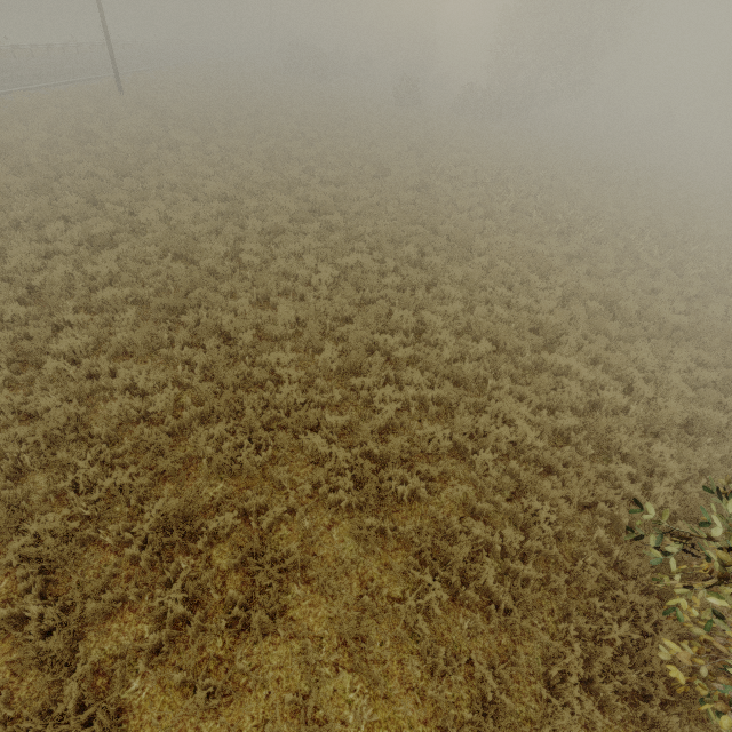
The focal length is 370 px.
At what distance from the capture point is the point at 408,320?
9.44m

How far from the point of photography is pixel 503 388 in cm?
834

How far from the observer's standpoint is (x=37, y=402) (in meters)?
6.60

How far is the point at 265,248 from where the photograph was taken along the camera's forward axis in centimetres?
1113

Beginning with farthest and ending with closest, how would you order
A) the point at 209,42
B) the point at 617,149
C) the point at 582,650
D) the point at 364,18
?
the point at 364,18 > the point at 209,42 > the point at 617,149 > the point at 582,650

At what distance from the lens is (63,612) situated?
455 cm

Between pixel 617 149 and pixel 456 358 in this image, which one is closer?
pixel 456 358

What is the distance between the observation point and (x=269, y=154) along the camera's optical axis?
17875mm

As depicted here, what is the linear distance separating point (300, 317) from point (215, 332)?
1980 millimetres

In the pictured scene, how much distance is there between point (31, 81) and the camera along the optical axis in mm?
23500

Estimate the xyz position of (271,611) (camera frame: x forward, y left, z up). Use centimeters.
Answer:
(464, 120, -311)

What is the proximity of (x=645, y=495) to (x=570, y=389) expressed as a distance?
2466mm

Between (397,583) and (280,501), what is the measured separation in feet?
7.13

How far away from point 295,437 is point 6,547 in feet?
13.2

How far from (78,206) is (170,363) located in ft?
25.2

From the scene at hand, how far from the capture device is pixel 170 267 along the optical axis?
1059cm

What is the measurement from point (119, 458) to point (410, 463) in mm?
4931

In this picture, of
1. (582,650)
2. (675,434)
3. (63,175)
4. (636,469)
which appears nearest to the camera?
(582,650)

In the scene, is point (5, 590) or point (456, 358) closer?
point (5, 590)

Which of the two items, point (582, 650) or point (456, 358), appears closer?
point (582, 650)
